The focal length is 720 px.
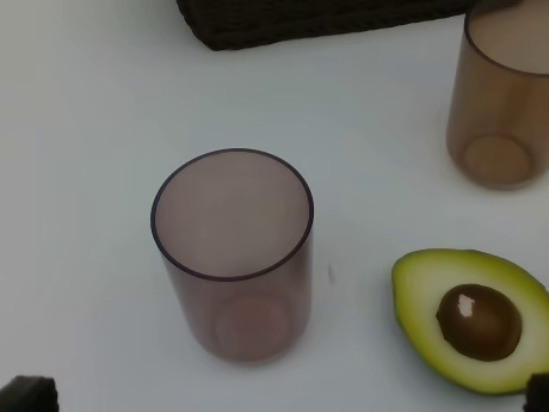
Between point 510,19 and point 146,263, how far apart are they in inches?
9.62

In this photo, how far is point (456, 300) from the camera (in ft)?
1.147

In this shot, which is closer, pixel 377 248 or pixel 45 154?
pixel 377 248

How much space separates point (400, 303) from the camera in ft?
1.206

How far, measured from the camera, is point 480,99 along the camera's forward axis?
38.6 centimetres

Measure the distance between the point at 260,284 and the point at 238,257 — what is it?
0.094 m

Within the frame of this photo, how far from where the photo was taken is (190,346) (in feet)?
1.279

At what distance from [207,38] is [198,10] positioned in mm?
31

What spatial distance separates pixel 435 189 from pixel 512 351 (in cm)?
12.9

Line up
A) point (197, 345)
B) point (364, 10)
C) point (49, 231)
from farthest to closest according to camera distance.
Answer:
point (364, 10) > point (49, 231) > point (197, 345)

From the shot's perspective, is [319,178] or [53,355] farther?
[319,178]

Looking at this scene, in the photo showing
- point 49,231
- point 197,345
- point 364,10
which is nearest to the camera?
point 197,345

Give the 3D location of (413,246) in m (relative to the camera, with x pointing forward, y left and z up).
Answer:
(0.420, -0.080, -0.023)

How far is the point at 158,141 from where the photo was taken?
1.563 feet

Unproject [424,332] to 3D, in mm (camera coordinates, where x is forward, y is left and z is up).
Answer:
(356, -73, -62)

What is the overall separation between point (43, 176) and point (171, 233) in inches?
6.50

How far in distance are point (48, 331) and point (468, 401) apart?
226mm

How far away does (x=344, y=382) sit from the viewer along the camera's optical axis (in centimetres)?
37.4

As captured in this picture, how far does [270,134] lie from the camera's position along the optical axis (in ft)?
1.560

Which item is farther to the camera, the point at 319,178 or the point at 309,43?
the point at 309,43

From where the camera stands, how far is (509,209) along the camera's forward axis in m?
0.432

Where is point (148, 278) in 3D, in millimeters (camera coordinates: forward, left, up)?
(416, 72, -42)

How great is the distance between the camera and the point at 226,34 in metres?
0.506
